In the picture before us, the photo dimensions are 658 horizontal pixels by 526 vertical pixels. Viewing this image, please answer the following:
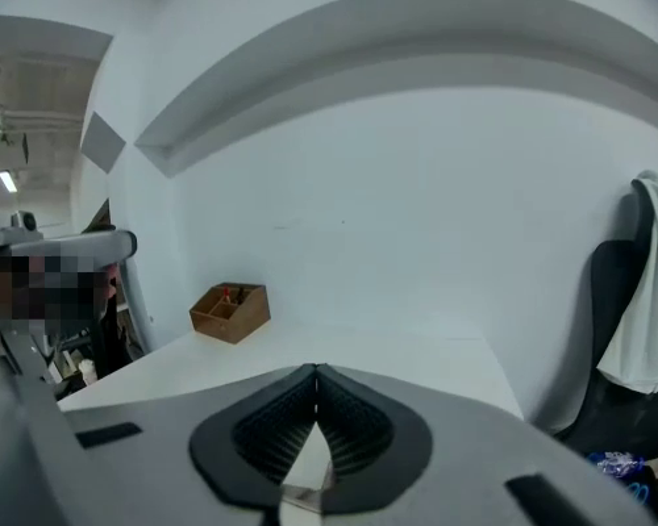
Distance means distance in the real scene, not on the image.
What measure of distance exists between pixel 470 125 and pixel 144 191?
1.073 meters

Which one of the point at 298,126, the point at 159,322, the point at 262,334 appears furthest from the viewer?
the point at 159,322

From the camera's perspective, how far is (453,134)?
1.119 ft

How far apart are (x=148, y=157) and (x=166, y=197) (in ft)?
0.646

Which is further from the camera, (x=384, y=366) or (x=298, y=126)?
(x=298, y=126)

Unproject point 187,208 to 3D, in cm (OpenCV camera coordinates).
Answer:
(-55.4, -22.1, 66.2)

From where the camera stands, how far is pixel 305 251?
513mm

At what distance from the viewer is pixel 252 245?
574 millimetres

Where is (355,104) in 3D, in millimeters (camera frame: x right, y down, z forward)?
(68, -370, 394)

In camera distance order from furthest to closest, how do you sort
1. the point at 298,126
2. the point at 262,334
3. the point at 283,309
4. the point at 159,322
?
the point at 159,322 > the point at 283,309 > the point at 262,334 > the point at 298,126

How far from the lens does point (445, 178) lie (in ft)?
1.205

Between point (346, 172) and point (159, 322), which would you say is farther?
point (159, 322)

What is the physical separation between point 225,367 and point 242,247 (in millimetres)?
356

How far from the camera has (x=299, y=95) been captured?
0.431 meters

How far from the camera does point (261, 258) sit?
570mm

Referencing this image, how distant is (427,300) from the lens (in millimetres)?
429

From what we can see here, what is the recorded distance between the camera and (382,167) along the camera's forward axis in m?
0.408

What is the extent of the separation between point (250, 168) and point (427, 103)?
0.482m

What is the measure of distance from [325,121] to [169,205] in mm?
741

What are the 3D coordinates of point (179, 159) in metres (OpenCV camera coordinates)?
(-0.604, -0.432, 0.636)

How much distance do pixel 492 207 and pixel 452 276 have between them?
0.171 meters

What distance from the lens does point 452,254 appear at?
1.286 feet

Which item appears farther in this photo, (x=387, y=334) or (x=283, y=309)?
(x=283, y=309)
